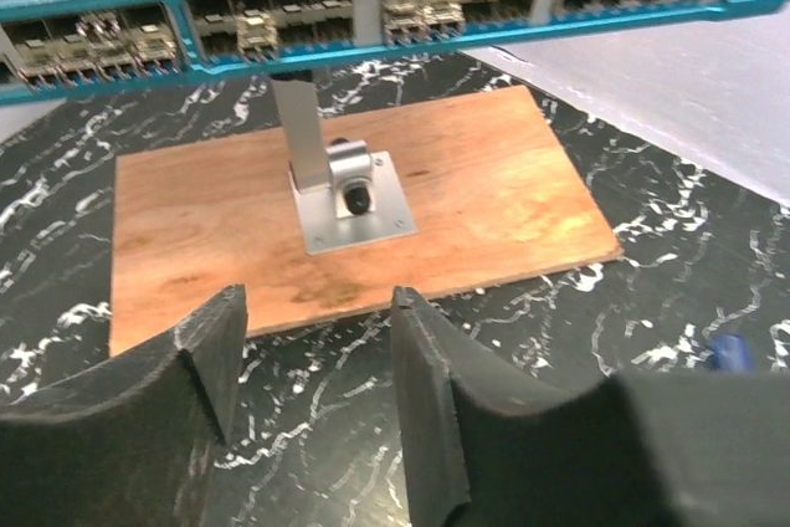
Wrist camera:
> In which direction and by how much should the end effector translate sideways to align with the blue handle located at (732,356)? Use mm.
right 304 mm
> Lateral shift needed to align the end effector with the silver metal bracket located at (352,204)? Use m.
right 0.018 m
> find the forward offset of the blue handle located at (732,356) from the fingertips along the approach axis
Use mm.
about 102 mm
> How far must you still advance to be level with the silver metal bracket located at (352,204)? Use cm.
about 22.6 cm
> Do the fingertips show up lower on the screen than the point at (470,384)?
no
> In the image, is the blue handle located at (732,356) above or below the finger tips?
below
